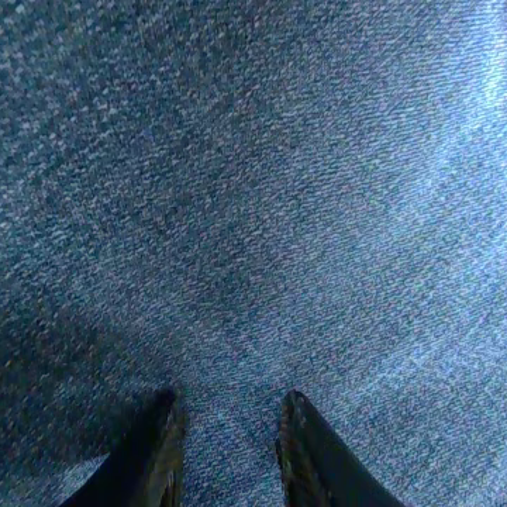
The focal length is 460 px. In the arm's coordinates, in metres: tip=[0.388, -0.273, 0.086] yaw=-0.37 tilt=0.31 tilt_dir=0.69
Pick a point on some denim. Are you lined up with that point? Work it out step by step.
Denim: pixel (226, 199)
Spot straight below the gripper: (229, 416)
Gap right in the picture ≈ -0.002 m
Gap up in the picture ≈ 0.046 m
Picture right, in the arm's axes = (cos(yaw), sin(yaw)) = (cos(-0.37), sin(-0.37)) = (0.932, -0.362)
Picture up, in the arm's axes = (-sin(yaw), cos(yaw)) = (0.362, 0.932)
Move = gap right * picture right + gap up * picture up = -0.002 * (0.932, -0.362) + 0.046 * (0.362, 0.932) = (0.015, 0.044) m
New position = tip + move = (0.388, -0.273) + (0.015, 0.044) = (0.403, -0.229) m
Distance to move = sqrt(0.015^2 + 0.044^2) = 0.046 m
Lined up (within 0.02 m)? 0.046 >= 0.02, so no
